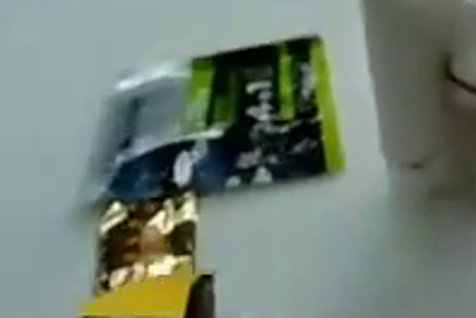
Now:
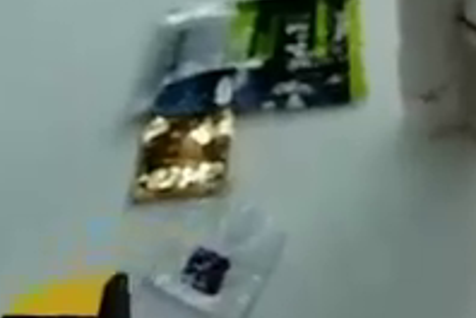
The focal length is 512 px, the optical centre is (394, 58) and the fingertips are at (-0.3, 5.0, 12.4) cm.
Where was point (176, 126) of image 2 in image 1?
[135, 214]
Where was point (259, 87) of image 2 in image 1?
[221, 160]
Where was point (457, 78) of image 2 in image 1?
[448, 142]
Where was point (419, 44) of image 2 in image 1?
[400, 103]
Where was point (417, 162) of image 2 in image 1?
[409, 237]
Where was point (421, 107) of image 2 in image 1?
[409, 176]
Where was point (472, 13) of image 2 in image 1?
[462, 69]
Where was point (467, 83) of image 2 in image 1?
[460, 147]
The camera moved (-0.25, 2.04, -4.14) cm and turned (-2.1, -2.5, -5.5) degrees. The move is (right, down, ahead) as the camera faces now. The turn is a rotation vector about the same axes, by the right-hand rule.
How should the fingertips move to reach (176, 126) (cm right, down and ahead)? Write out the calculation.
Match in image 1: (135, 214)
Lens distortion: too large to triangulate
Estimated depth ≈ 29.9 cm
Right of the camera ≈ -13.7 cm
Down from the camera ≈ 4.3 cm
From the fingertips = (right, down, depth) - fingertips = (-13.7, 4.3, 29.9) - (-0.3, 5.0, 12.4) = (-13.4, -0.7, 17.5) cm
Would the fingertips close on that exact spot? no
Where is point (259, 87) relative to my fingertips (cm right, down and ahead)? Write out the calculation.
Match in image 1: (221, 160)
Lens distortion: too large to triangulate
Estimated depth ≈ 32.3 cm
Right of the camera ≈ -8.8 cm
Down from the camera ≈ 1.9 cm
From the fingertips = (right, down, depth) - fingertips = (-8.8, 1.9, 32.3) - (-0.3, 5.0, 12.4) = (-8.5, -3.1, 19.9) cm
Would the fingertips close on that exact spot? no
